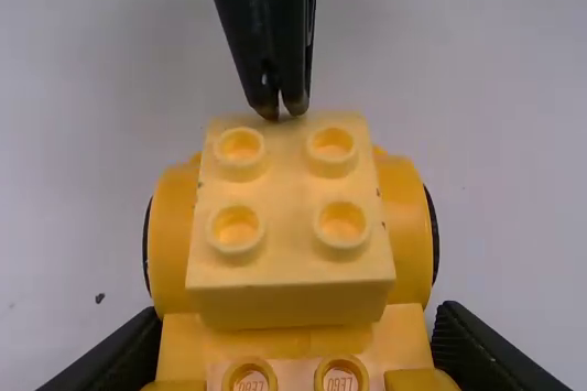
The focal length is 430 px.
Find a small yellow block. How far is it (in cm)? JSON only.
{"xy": [292, 250], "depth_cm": 6.9}
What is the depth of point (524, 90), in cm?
14.7
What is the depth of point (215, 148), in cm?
7.8
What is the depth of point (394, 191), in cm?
8.7
